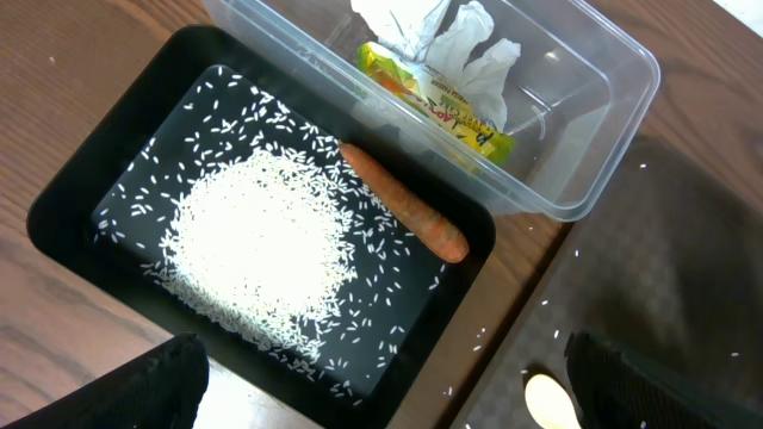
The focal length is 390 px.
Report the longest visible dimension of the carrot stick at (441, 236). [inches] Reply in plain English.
Judging from the image, the carrot stick at (441, 236) is about 5.0 inches long.
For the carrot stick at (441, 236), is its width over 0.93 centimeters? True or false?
true
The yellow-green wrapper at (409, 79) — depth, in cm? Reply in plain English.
From the lens, the yellow-green wrapper at (409, 79) is about 27.0 centimeters away.
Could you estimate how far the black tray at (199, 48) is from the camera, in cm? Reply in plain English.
In camera coordinates, the black tray at (199, 48) has a depth of 28.6 centimeters.
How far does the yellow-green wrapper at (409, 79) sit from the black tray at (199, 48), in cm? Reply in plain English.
distance from the black tray at (199, 48) to the yellow-green wrapper at (409, 79) is roughly 15.9 centimeters
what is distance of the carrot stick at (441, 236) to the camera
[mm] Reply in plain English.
From where the picture was taken, the carrot stick at (441, 236) is about 290 millimeters away.
